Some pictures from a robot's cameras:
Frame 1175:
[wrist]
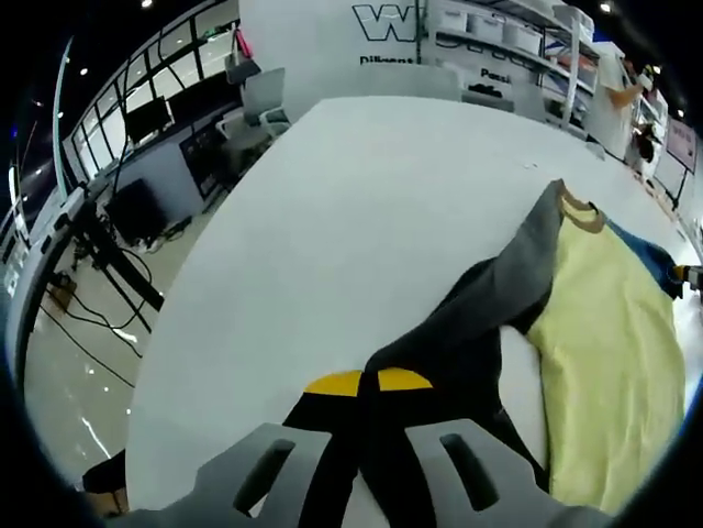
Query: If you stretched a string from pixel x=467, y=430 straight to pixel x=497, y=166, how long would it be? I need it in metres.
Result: 0.356
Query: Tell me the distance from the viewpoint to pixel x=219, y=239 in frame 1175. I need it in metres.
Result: 0.214
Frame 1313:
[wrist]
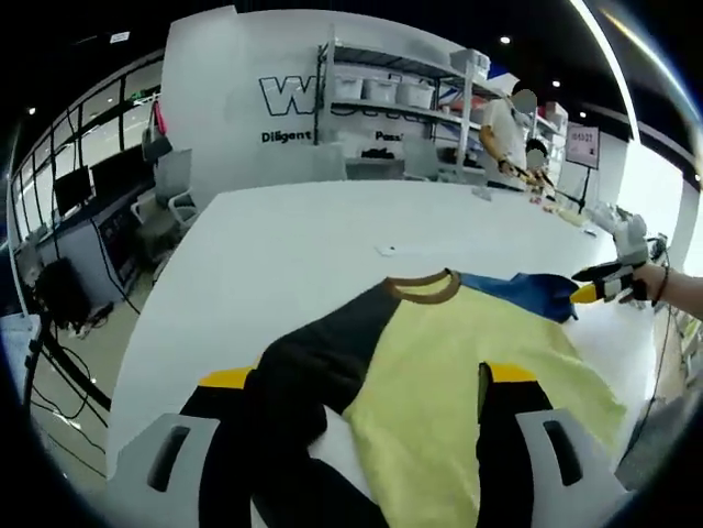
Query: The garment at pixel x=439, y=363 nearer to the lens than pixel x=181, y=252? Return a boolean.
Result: true
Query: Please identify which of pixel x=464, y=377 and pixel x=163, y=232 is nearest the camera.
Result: pixel x=464, y=377
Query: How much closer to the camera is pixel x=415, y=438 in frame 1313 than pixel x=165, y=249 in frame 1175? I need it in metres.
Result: 1.148
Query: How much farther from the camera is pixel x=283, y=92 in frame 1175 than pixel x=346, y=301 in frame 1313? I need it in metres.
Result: 1.032
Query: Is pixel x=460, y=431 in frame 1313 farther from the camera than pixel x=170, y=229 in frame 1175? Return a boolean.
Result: false
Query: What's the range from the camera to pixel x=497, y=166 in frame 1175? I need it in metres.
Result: 0.286
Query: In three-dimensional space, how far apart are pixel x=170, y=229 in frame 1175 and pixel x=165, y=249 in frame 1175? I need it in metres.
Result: 0.224
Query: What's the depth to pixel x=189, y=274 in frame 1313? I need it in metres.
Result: 0.355
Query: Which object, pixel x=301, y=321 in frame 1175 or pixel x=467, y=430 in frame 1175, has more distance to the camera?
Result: pixel x=301, y=321 in frame 1175
